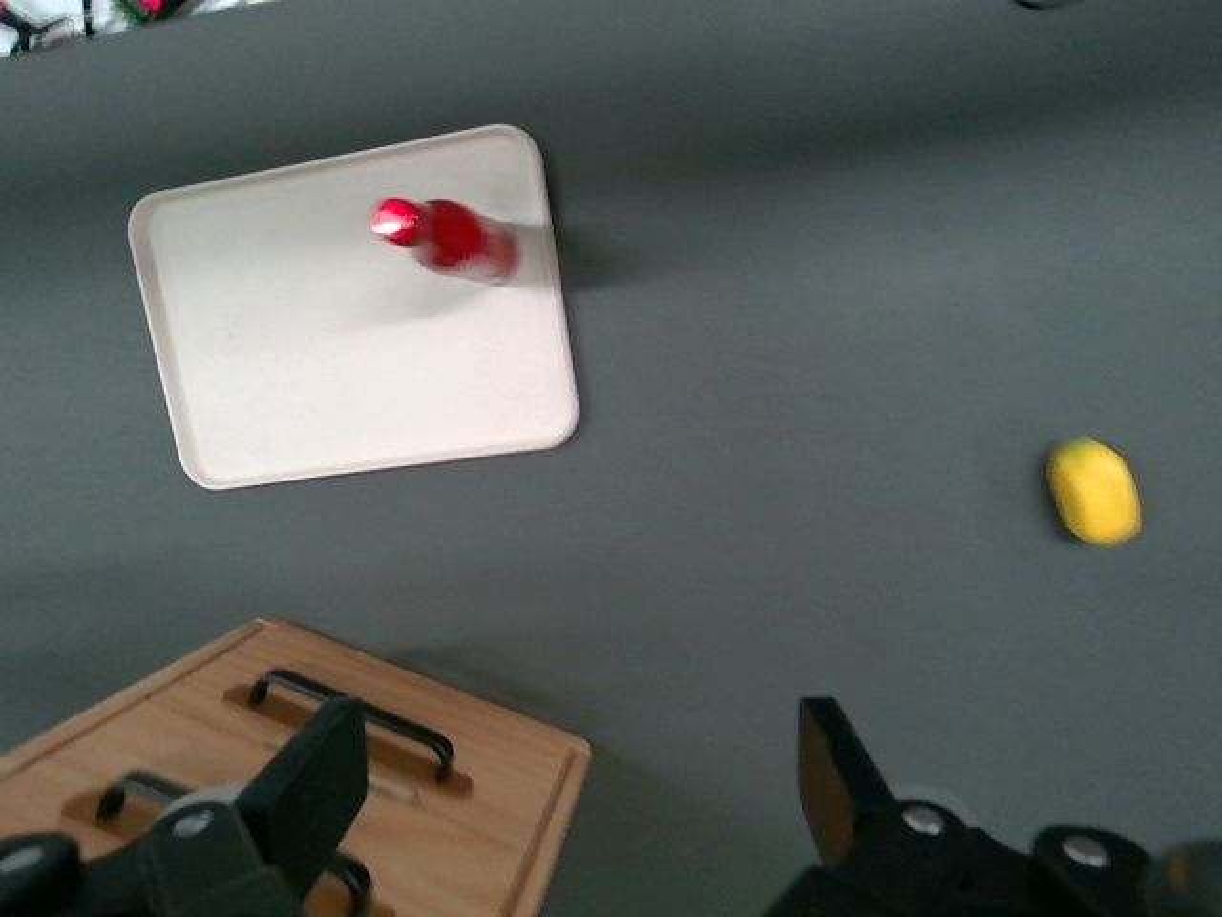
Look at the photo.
To shrink the gap between the lemon and the bottle at column 451, row 239, which way in the picture should the lemon be slid, right or left?

left

Scanning the photo from top to bottom, which of the lemon or the bottle at column 451, row 239 would you reach last?

the lemon

In a swap of the bottle at column 451, row 239 and the lemon, is the bottle at column 451, row 239's trip across the image toward the left or right?

right

